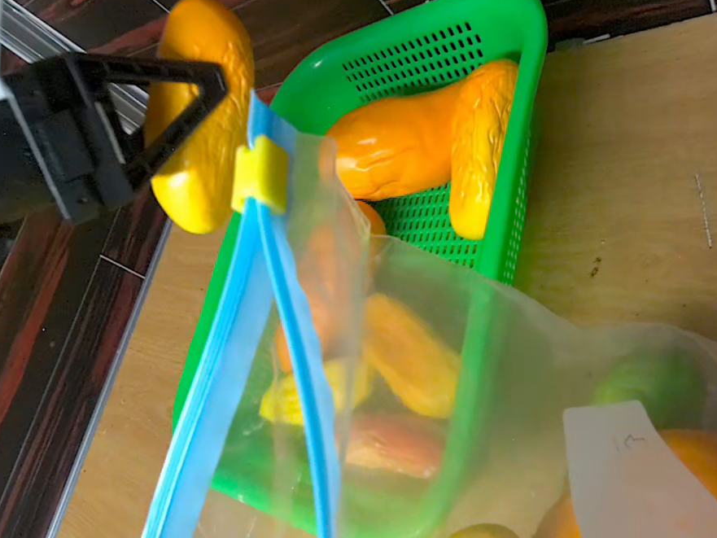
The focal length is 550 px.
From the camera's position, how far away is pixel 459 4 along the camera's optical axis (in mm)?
422

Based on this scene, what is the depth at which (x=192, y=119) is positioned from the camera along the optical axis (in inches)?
10.37

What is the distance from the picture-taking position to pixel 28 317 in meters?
0.70

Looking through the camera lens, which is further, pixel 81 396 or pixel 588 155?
pixel 81 396

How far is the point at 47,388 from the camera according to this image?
724 mm

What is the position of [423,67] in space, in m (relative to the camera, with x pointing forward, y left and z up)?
(0.483, -0.053, 0.160)

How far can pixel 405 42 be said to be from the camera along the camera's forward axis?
0.47 metres

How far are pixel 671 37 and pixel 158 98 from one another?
0.37m

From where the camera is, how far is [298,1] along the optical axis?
0.51 meters

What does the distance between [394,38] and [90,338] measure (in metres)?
0.59

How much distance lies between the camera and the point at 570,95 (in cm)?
45.4

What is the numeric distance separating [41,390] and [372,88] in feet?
1.93

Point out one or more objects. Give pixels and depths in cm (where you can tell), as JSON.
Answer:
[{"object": "yellow slider", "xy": [260, 172]}, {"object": "held mango", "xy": [205, 137], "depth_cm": 27.9}]

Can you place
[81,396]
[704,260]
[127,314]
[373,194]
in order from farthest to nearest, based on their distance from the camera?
[127,314] → [81,396] → [373,194] → [704,260]

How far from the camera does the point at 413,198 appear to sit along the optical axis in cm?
50.3

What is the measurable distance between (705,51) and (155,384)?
600mm

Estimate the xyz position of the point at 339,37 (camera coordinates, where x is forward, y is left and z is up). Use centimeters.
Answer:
(50.0, 1.9, 19.3)

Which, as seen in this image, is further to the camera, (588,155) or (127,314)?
(127,314)
